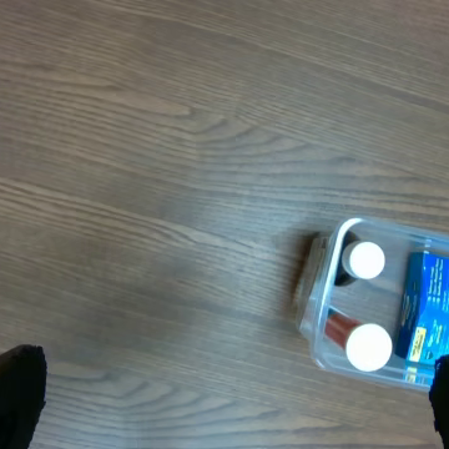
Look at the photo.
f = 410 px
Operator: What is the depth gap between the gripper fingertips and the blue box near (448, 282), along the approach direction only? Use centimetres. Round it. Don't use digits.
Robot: Twenty-eight centimetres
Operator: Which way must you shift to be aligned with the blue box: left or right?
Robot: Right
